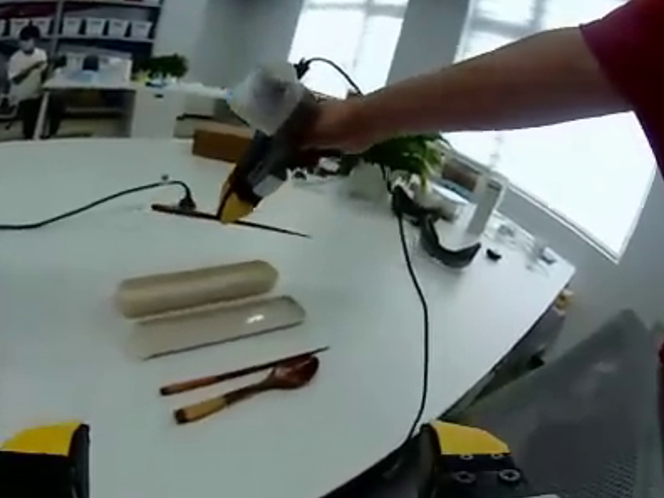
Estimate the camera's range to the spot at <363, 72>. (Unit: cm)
Approximately 354.6 centimetres.
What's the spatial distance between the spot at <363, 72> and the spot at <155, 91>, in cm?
Approximately 216.1 centimetres.
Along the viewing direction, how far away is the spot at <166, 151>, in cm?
Approximately 100.6 centimetres.
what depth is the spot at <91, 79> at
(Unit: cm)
Approximately 240.7 centimetres.
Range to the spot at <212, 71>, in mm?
Approximately 5164 millimetres.
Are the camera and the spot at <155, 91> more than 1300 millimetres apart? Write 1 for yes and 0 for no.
1
